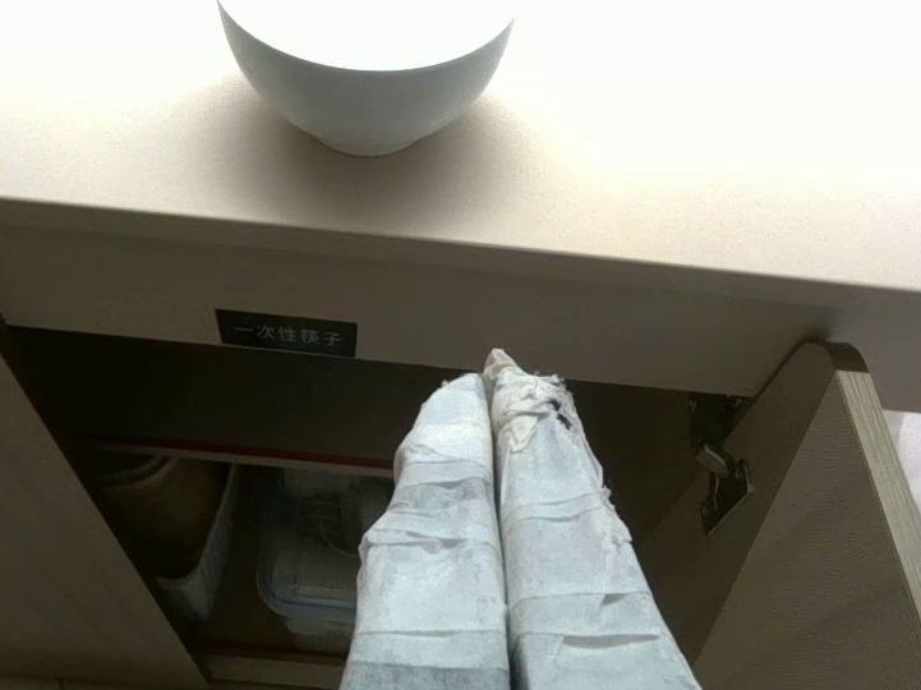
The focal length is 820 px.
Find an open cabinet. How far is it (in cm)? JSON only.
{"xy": [213, 487], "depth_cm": 96.3}
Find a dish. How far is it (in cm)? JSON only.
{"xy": [365, 81], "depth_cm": 28.3}
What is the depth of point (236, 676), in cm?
118.1
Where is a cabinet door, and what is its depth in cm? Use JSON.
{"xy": [859, 640], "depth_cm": 34.6}
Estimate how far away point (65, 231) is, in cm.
35.0
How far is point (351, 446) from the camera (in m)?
0.781
